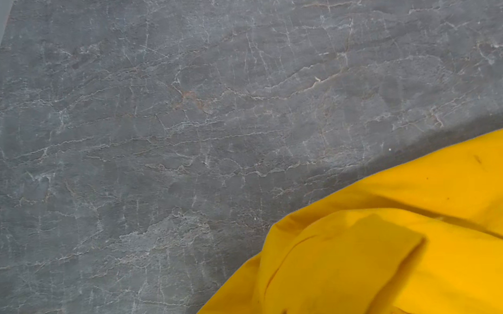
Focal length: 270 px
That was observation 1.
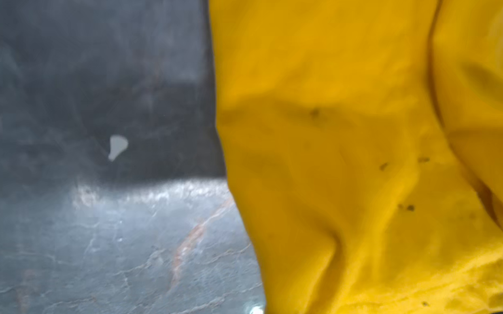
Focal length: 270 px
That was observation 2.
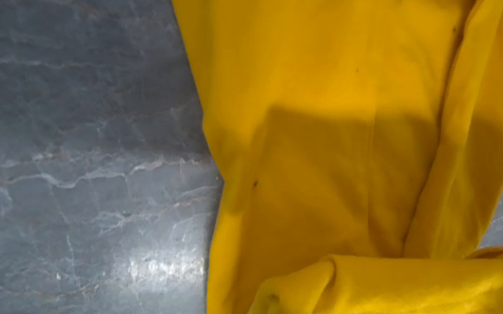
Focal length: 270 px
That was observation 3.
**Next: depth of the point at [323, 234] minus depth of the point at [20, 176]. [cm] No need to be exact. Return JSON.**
{"value_cm": 3}

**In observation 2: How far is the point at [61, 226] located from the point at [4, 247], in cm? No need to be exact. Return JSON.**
{"value_cm": 2}

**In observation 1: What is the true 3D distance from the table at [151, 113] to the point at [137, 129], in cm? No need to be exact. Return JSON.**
{"value_cm": 2}

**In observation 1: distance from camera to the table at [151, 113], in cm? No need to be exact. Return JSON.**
{"value_cm": 33}

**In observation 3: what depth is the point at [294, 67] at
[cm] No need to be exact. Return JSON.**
{"value_cm": 13}

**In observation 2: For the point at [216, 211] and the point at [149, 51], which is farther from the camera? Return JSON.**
{"value": "point at [216, 211]"}

